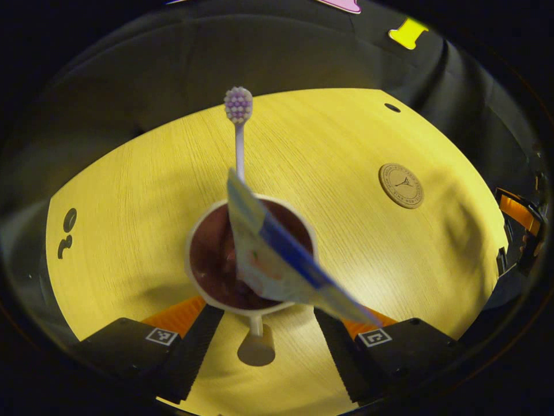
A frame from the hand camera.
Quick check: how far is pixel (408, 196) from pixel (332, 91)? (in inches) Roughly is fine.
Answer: Approximately 15 inches
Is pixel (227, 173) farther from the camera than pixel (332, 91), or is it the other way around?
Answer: Pixel (332, 91)
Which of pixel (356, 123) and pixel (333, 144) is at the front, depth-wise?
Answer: Pixel (333, 144)
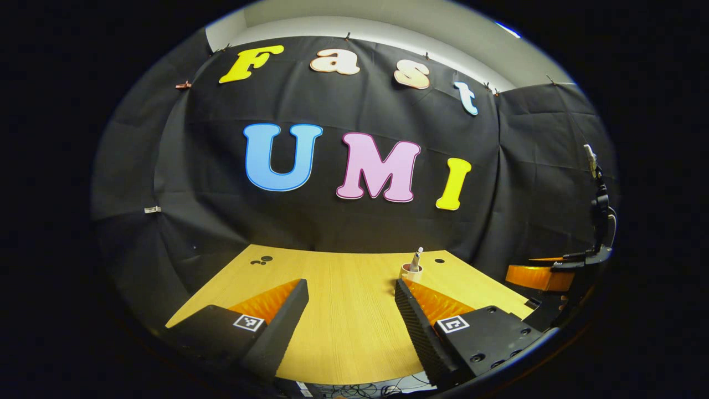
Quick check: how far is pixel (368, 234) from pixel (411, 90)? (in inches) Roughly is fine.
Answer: Approximately 34 inches
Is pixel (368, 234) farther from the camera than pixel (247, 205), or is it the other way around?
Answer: Pixel (368, 234)
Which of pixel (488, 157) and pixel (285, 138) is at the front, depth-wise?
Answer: Pixel (285, 138)
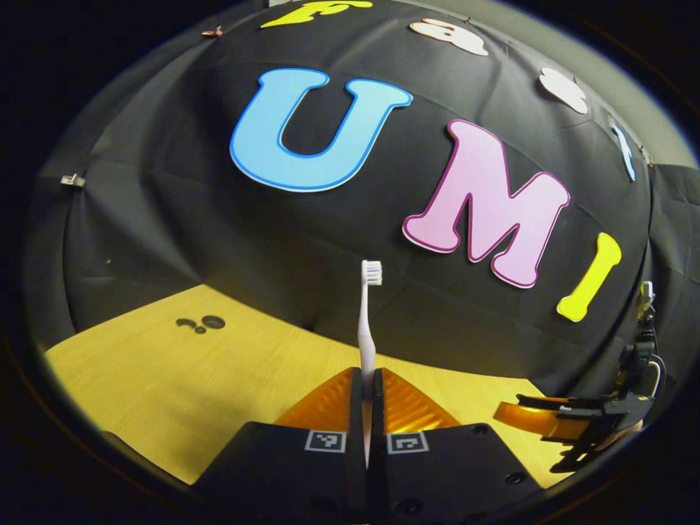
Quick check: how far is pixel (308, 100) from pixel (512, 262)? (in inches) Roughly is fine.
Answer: Approximately 22 inches
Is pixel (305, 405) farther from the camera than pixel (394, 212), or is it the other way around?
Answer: Pixel (394, 212)
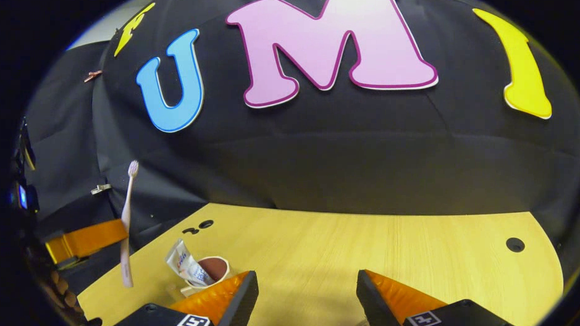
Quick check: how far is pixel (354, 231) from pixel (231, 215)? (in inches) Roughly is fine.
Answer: Approximately 15 inches
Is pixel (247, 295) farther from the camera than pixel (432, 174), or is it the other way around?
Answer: Pixel (432, 174)
